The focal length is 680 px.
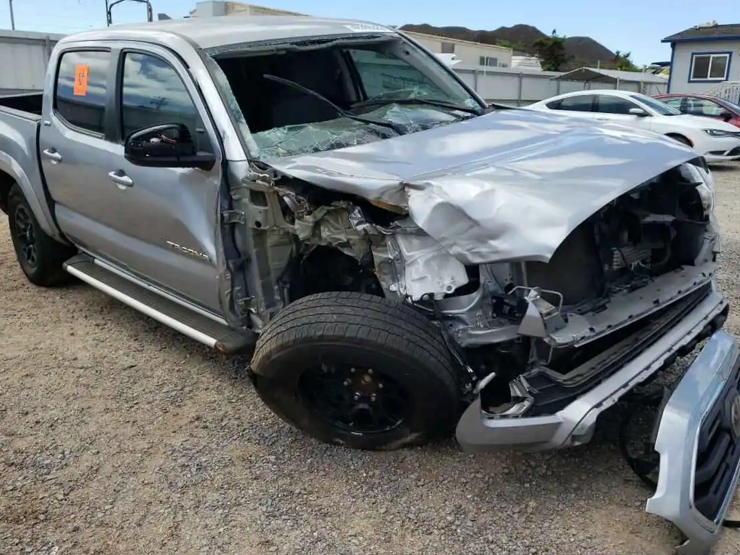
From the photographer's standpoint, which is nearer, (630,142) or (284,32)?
(630,142)

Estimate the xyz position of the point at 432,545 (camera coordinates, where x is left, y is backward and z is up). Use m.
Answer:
(-0.24, -2.55, -1.01)

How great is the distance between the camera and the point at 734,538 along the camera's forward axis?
2.49m

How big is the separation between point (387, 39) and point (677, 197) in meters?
2.08

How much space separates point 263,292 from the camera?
3.25 m

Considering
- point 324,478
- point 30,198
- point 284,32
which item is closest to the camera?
point 324,478

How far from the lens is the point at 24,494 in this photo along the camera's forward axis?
2.95 metres

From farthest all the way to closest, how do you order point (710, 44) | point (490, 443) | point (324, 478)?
point (710, 44)
point (324, 478)
point (490, 443)

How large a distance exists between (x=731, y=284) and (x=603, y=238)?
2935mm

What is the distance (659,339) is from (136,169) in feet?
9.05

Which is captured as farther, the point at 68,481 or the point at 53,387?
the point at 53,387

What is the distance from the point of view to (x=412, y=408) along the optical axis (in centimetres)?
278

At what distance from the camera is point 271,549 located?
2.57 m

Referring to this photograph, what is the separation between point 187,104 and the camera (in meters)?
3.47

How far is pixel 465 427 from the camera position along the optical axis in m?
2.48

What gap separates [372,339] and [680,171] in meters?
1.91

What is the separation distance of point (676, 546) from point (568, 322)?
89 centimetres

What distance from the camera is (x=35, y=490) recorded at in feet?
9.78

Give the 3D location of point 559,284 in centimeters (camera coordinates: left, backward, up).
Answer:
(-79, -282, -3)

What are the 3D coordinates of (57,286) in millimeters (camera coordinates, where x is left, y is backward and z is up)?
(2520, -5568, -71)

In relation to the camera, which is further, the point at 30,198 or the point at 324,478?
the point at 30,198

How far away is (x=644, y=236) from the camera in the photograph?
11.1 ft

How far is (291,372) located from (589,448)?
141 cm
